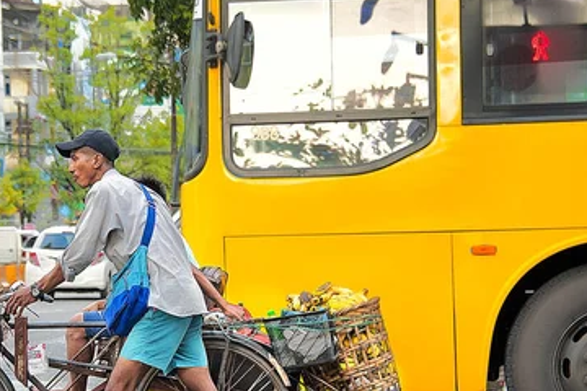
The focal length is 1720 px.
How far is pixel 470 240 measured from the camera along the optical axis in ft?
29.5

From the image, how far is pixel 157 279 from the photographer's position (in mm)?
7354

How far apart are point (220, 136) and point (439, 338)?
62.3 inches

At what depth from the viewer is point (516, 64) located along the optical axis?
29.8ft

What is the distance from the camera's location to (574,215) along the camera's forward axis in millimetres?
8934

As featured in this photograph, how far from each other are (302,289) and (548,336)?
1.29 metres

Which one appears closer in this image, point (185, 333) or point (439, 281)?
point (185, 333)

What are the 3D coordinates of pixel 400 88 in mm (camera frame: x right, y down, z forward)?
(561, -561, 9093)

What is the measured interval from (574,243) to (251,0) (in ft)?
7.00

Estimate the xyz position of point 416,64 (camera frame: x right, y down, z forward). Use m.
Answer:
(0.65, -0.69, 9.11)

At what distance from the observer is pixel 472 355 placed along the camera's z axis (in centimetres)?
894

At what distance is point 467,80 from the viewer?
9.07m

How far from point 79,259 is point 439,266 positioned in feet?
7.83

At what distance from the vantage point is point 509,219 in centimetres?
898

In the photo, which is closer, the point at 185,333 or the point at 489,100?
the point at 185,333

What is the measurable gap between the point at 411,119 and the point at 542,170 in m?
0.73

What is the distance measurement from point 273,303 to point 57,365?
1631 millimetres

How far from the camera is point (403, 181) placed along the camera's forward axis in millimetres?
9035

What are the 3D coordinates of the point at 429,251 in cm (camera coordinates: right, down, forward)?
(71, 29, 900)

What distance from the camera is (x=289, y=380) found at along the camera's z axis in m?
7.96

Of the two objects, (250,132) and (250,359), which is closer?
(250,359)
